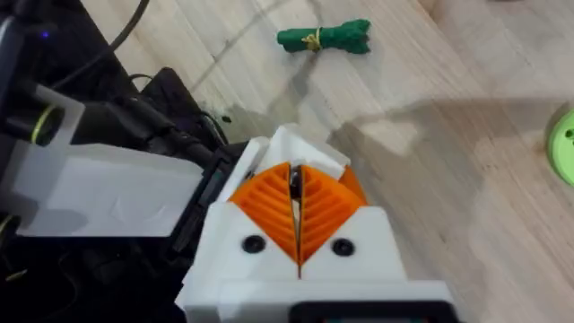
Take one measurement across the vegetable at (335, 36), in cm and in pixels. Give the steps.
Physical size ≈ 10.1 cm
Edges: (276, 36), (369, 36)
Size in pixels = 369 − 276 = 93 px
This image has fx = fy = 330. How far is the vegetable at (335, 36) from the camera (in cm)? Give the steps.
Depth = focal length × physical size ÷ size in pixels = 330 × 10.1 ÷ 93 = 35.8 cm
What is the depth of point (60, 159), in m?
0.170
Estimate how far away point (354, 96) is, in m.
0.376
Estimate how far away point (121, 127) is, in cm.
24.7
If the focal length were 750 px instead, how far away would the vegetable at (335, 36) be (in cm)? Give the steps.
Depth = focal length × physical size ÷ size in pixels = 750 × 10.1 ÷ 93 = 81.5 cm
